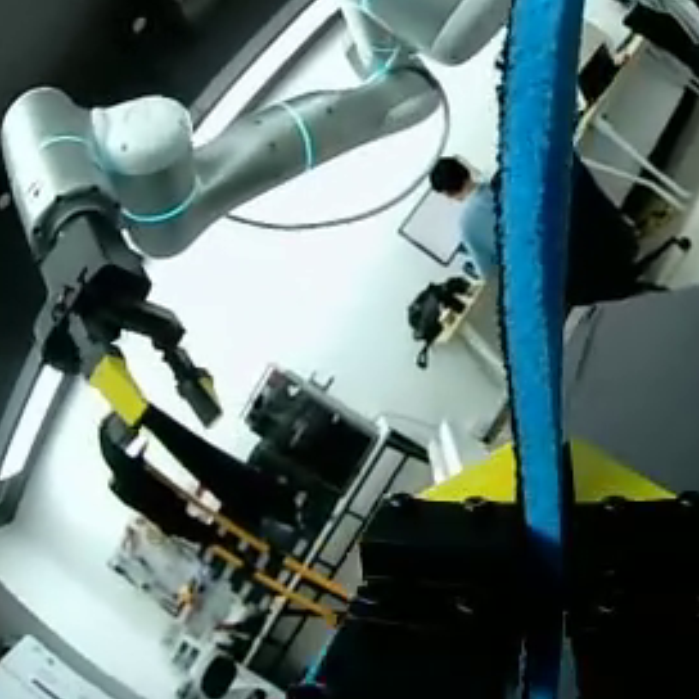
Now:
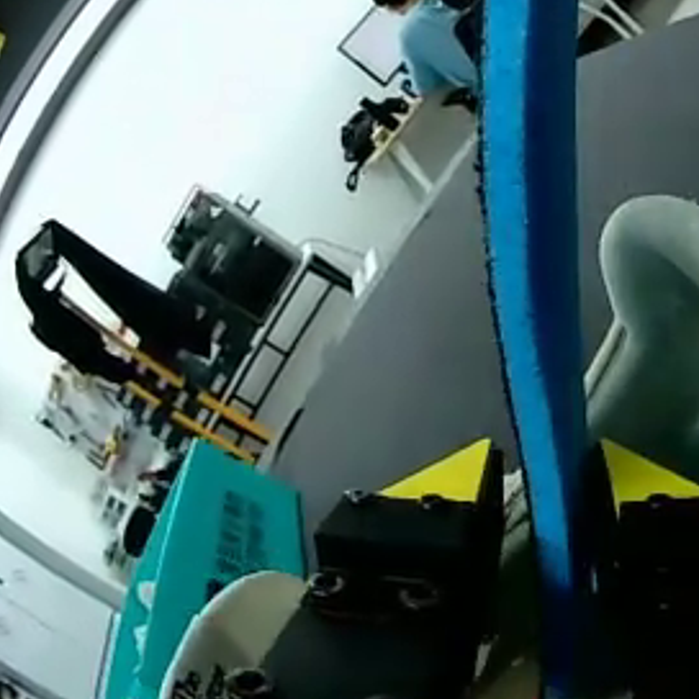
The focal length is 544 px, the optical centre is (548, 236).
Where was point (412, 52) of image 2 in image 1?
[471, 237]
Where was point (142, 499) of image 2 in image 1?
[220, 648]
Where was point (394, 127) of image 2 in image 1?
[460, 309]
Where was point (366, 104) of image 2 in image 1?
[431, 287]
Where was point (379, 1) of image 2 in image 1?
[436, 187]
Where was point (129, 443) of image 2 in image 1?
[205, 595]
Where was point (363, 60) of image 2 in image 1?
[423, 242]
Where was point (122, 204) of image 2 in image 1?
hidden
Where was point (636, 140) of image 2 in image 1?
[691, 398]
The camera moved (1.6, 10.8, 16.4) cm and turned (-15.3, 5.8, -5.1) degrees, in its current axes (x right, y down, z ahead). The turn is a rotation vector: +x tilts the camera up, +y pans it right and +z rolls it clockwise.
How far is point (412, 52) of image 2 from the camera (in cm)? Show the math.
In image 1: (471, 237)
Lens distortion: too large to triangulate
Estimated depth ≈ 220.7 cm
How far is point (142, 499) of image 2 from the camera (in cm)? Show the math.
In image 1: (220, 648)
Lens distortion: too large to triangulate
Estimated depth ≈ 206.6 cm
